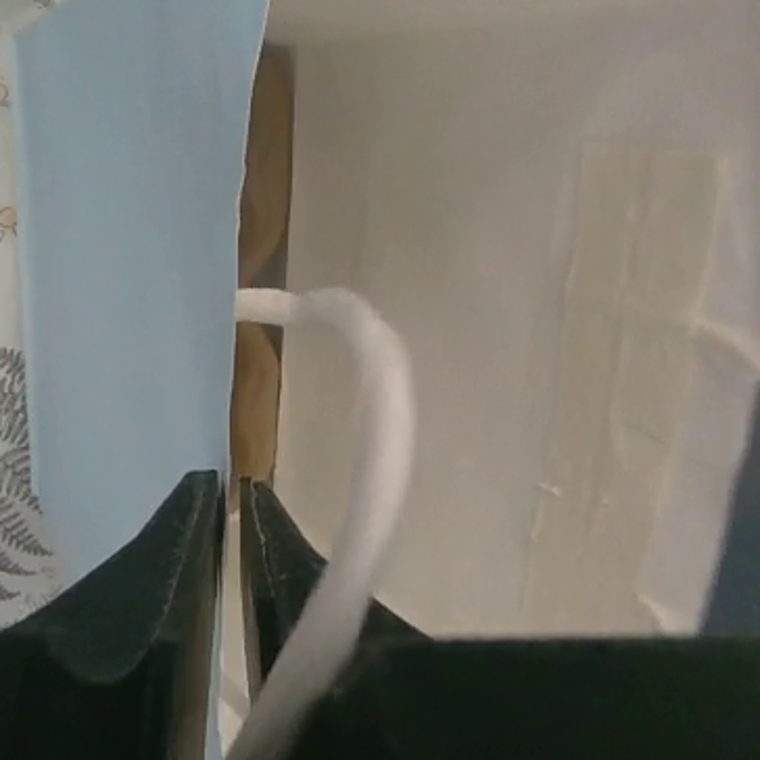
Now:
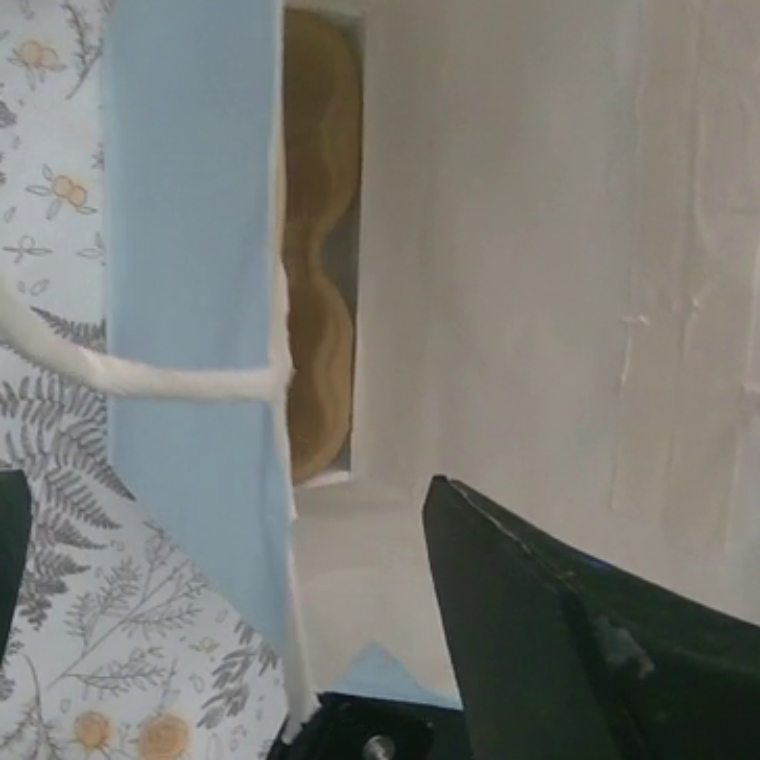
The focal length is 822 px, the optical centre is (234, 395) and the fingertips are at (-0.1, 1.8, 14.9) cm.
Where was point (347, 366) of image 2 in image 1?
[272, 406]
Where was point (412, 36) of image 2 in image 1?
[345, 94]
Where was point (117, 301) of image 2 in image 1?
[36, 329]
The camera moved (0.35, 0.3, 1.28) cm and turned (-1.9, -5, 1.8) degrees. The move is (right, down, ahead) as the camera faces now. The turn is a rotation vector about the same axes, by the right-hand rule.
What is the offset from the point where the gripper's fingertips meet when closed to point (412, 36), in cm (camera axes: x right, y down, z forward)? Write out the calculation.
Match in image 1: (345, 94)
Lens distortion: small, but there's too little parallax to triangulate reliably
Estimated depth ≈ 34.2 cm
Right of the camera ≈ 7.5 cm
Down from the camera ≈ -15.1 cm
Offset = (right, down, depth) - fingertips = (7.5, -15.1, 34.2) - (-0.1, 1.8, 14.9) = (7.6, -16.9, 19.3) cm
Between the fingers? no
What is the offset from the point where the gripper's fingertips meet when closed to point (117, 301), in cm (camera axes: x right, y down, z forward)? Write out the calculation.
Match in image 1: (36, 329)
Lens distortion: small
Without the rotation = (36, 329) rotated by (1.9, 5, -1.8) degrees = (108, 308)
Disparity in x = 108 - 117 = -9 px, too small to triangulate
Estimated depth ≈ 37.6 cm
Right of the camera = (x - centre x) * depth / focal length = (117 - 234) * 37.6 / 822 = -5.4 cm
Down from the camera = (y - centre y) * depth / focal length = (301 - 395) * 37.6 / 822 = -4.3 cm
Offset = (right, down, depth) - fingertips = (-5.4, -4.3, 37.6) - (-0.1, 1.8, 14.9) = (-5.3, -6.1, 22.7) cm
Between the fingers? no
